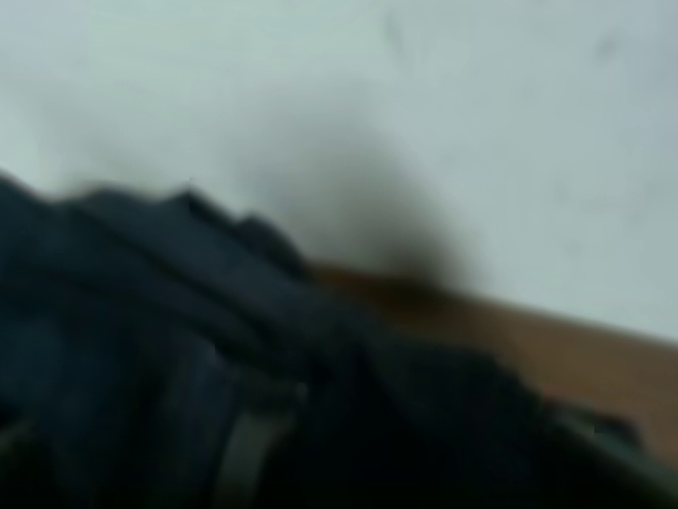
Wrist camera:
The distance from the camera to the white wall @ [418, 105] is 8 inches.
The surface at [369, 144] sits 8 inches from the camera.
Out of the surface at [476, 345] and the surface at [318, 2], the one further from the camera is the surface at [476, 345].
